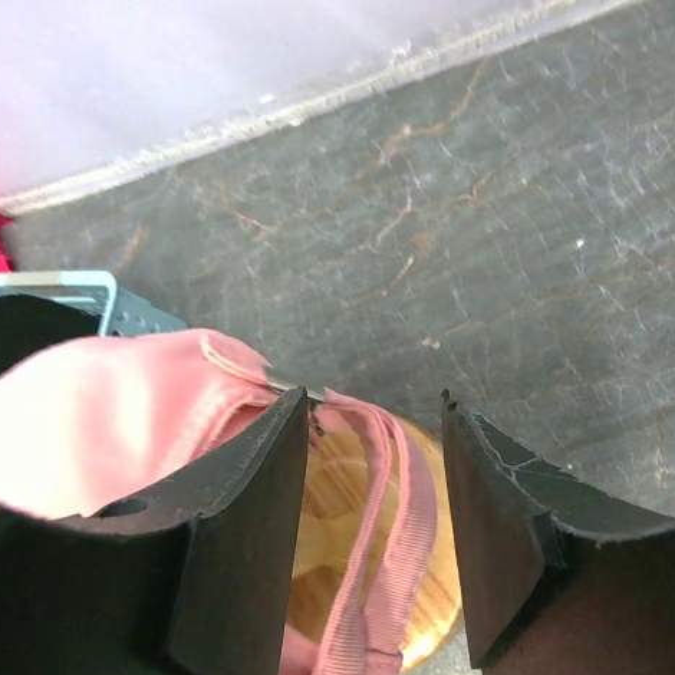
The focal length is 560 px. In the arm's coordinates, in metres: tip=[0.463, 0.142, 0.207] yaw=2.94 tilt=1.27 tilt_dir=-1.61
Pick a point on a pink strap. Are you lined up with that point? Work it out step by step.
Pink strap: at (395, 532)
Where the gripper would land, going straight down: (529, 481)
Error right in the picture ≈ -0.012 m
Error up in the picture ≈ -0.030 m
Picture right, in the arm's axes = (cos(yaw), sin(yaw)) = (cos(2.94), sin(2.94)) = (-0.980, 0.200)
Picture up, in the arm's axes = (-sin(yaw), cos(yaw)) = (-0.200, -0.980)
Move = error right × picture right + error up × picture up = -0.012 × (-0.980, 0.200) + (-0.030) × (-0.200, -0.980) = (0.018, 0.027) m
Target = tip + move = (0.463, 0.142) + (0.018, 0.027) = (0.481, 0.169) m
Distance to move = √(0.018² + 0.027²) = 0.032 m
Lined up (within 0.02 m)? 0.032 ≥ 0.02, so no
